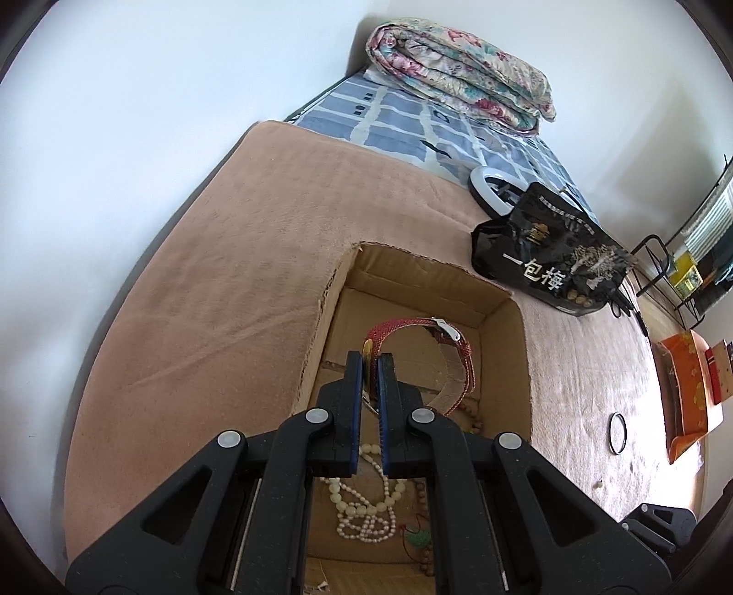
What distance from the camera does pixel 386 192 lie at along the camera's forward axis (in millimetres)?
386

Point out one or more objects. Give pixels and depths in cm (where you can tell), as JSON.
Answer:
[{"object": "watch", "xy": [412, 325]}, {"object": "open cardboard box", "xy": [499, 361], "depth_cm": 24.0}]

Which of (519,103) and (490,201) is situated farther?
(519,103)

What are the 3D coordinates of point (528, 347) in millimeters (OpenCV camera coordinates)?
(198, 73, 301)

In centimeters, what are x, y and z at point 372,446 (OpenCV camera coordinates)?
(0.4, 12.3, 19.5)

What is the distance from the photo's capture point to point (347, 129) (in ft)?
1.682

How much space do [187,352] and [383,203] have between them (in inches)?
11.65

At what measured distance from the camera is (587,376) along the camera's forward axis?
0.992ft

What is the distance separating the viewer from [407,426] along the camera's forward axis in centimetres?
7.6

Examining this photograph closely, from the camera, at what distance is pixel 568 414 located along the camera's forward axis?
0.260 metres

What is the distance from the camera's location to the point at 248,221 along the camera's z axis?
288mm

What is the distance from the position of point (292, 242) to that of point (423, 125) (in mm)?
569

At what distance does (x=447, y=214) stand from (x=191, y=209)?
0.352 m

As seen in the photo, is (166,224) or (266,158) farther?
(266,158)

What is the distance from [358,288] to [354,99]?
0.658 metres

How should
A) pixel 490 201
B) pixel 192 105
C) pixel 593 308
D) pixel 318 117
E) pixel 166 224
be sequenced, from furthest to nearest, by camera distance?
1. pixel 318 117
2. pixel 490 201
3. pixel 593 308
4. pixel 166 224
5. pixel 192 105

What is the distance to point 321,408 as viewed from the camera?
0.276ft

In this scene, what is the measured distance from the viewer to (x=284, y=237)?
290 mm
